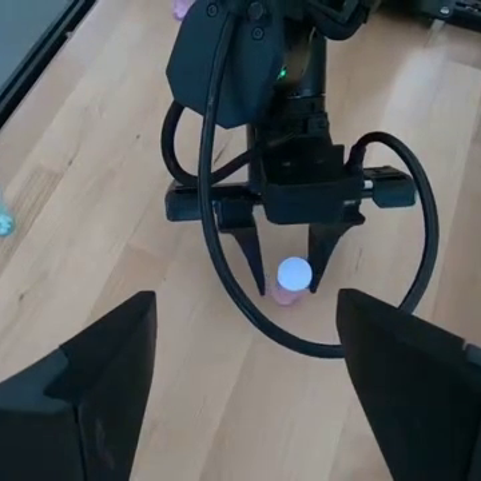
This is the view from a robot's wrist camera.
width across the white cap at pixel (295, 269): 0.026 meters
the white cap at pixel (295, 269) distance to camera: 0.338 meters
